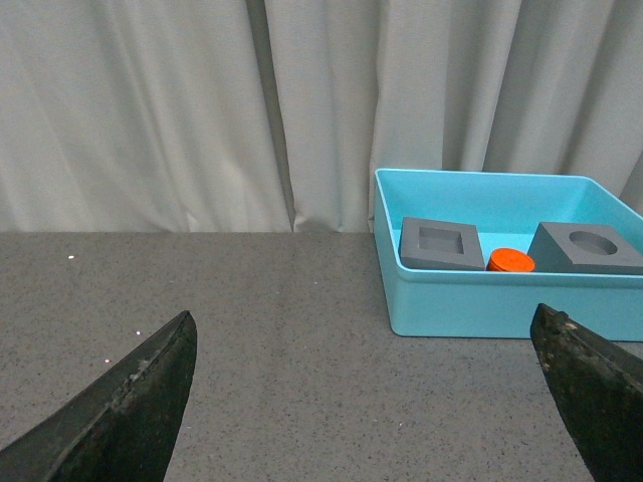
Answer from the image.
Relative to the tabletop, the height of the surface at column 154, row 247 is 0.0 in.
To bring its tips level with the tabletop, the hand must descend 10.4 in.
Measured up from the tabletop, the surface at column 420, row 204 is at 1.9 in.
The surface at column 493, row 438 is 0.0 in above the tabletop.
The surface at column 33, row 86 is 8.5 in above the tabletop.
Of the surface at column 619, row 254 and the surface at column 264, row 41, the surface at column 264, row 41 is higher.
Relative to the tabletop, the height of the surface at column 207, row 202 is 1.9 in.
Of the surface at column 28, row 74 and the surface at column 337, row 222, the surface at column 28, row 74 is higher.
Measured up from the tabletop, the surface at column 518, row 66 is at 9.6 in.
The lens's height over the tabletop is 13.2 in.
